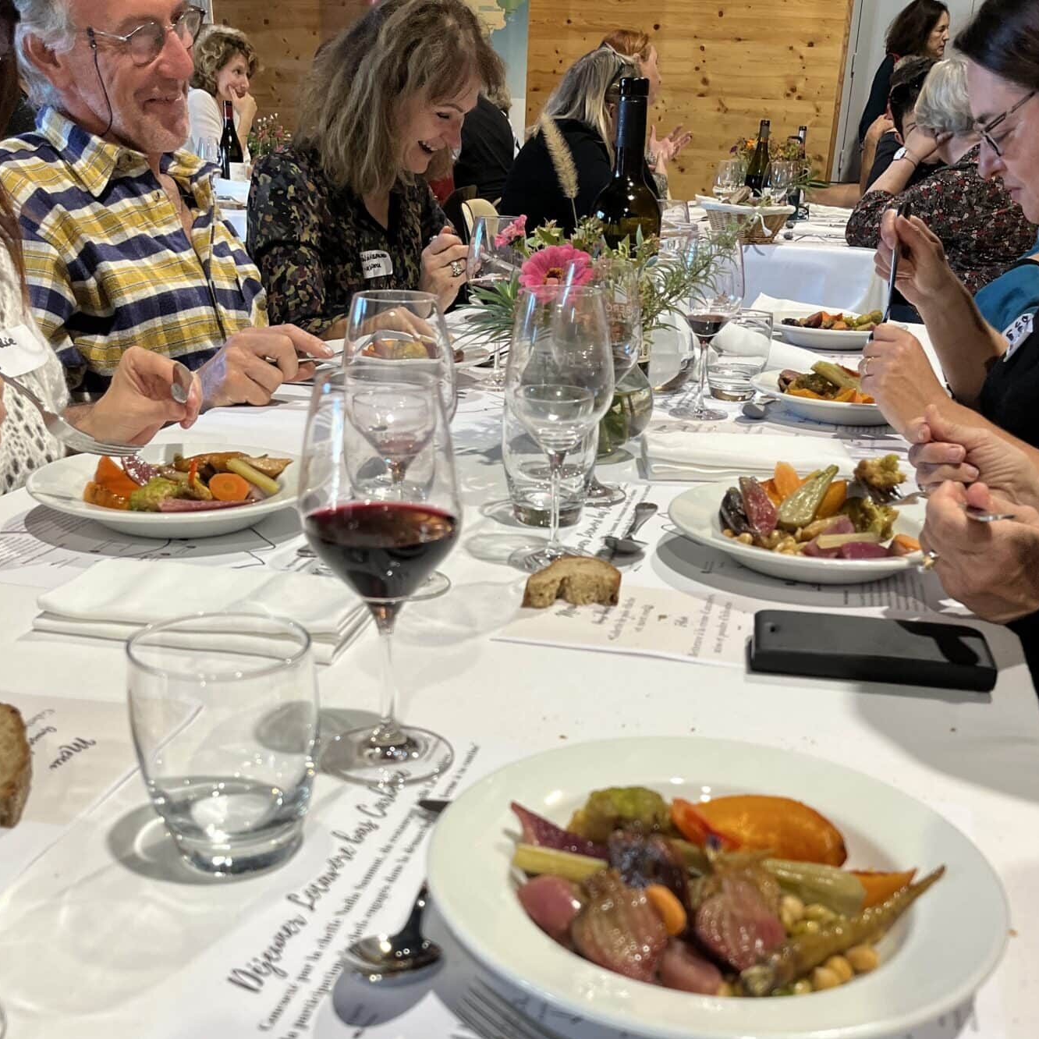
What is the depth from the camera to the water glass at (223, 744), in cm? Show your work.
Opposite edges: (221, 613), (221, 877)
Physical span across the view: about 15.0 cm
Span in pixels = 877 - 613 = 264 px
Focal length: about 1080 px
Depth = focal length * physical span / span in pixels = 1080 * 15.0 / 264 = 61.4 cm
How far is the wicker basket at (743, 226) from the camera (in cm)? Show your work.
Opposite edges: (705, 210), (793, 213)
Physical span across the view: about 32.3 cm
Span in pixels = sqrt((793 - 705)^2 + (213 - 210)^2) = 88 px
Depth = focal length * physical span / span in pixels = 1080 * 32.3 / 88 = 396.4 cm
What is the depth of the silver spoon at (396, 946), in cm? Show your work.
Opposite edges: (344, 964), (428, 892)
Physical span across the view: about 5.7 cm
Span in pixels = sqrt((428 - 344)^2 + (964 - 892)^2) = 111 px
Depth = focal length * physical span / span in pixels = 1080 * 5.7 / 111 = 55.5 cm
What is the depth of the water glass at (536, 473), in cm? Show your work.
Opposite edges: (504, 404), (576, 523)
Physical span across the view: about 16.3 cm
Span in pixels = sqrt((576 - 504)^2 + (523 - 404)^2) = 139 px
Depth = focal length * physical span / span in pixels = 1080 * 16.3 / 139 = 126.6 cm
